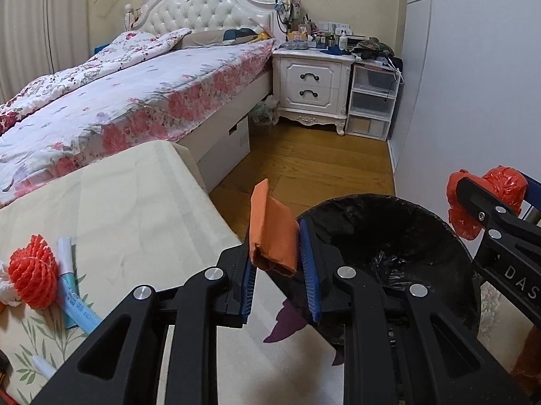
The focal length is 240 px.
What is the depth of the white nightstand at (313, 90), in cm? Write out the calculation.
True size ≈ 50.3 cm
Opposite edges: (273, 85), (347, 95)
Size in pixels = sqrt((347 - 273)^2 + (95 - 85)^2) = 75 px
Distance = focal length * true size / size in pixels = 240 * 50.3 / 75 = 161.0 cm
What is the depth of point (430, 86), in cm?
79.5
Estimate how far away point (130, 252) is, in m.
0.168
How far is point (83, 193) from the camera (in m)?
0.223
